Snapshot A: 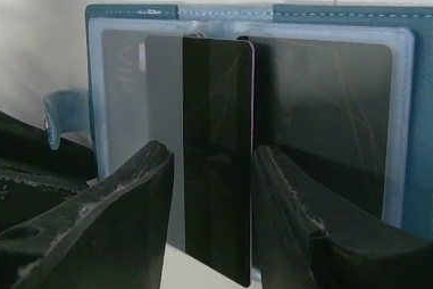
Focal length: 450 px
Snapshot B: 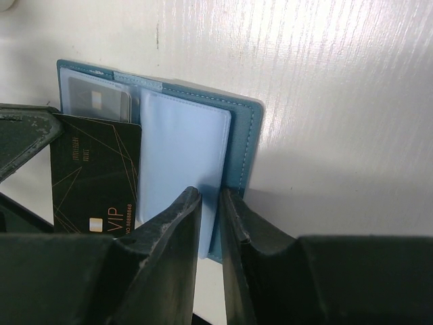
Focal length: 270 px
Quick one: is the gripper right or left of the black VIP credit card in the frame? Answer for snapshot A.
left
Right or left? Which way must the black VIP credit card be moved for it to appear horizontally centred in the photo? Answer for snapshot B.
right
